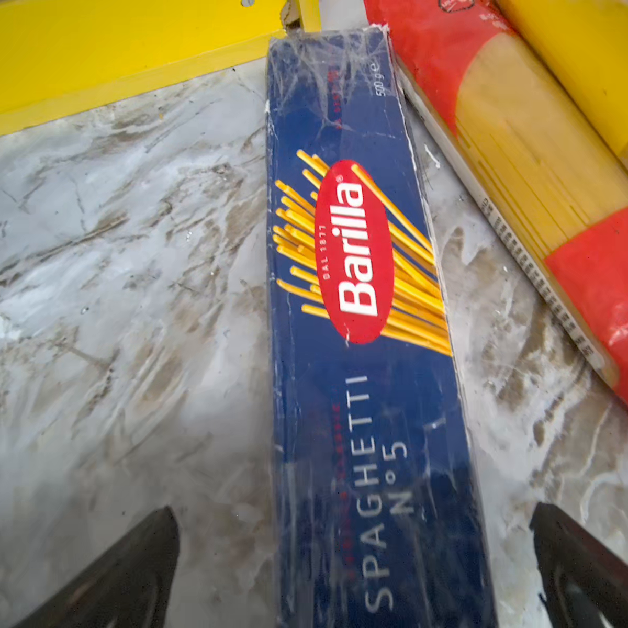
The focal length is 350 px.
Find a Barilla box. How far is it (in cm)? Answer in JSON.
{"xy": [380, 522], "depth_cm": 11.7}
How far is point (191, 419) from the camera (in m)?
0.162
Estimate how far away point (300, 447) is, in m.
0.125
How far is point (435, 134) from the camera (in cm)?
19.3
